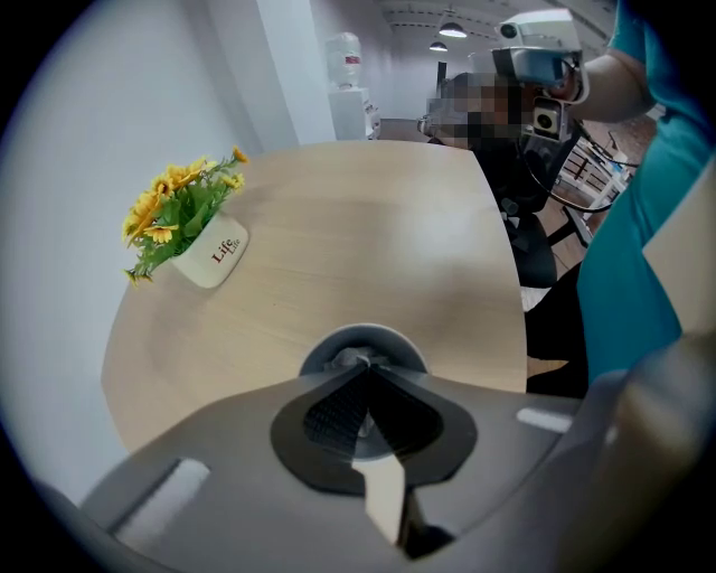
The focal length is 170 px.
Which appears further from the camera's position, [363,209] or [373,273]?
[363,209]

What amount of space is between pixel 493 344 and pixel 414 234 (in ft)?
0.532

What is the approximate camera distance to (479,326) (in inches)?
6.10

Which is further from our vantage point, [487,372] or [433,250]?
[433,250]

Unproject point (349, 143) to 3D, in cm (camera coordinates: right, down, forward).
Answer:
(-2.6, -38.8, 37.8)

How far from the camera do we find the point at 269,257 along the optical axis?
0.224 m

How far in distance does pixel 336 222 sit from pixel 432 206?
0.151m

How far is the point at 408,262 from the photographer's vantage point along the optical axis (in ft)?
0.642

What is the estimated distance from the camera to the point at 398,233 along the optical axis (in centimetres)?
21.6

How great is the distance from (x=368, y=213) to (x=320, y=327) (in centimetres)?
17.4

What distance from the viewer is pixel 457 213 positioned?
229 millimetres

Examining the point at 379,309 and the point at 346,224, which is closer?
the point at 379,309

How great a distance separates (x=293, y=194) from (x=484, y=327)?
36.1 centimetres

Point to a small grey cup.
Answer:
(385, 338)

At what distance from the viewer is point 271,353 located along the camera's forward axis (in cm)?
16.6

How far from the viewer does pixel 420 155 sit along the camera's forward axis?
1.072 ft

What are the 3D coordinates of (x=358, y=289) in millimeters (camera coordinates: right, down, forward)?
(-1, 3, 186)

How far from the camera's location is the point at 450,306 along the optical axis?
16.8 centimetres
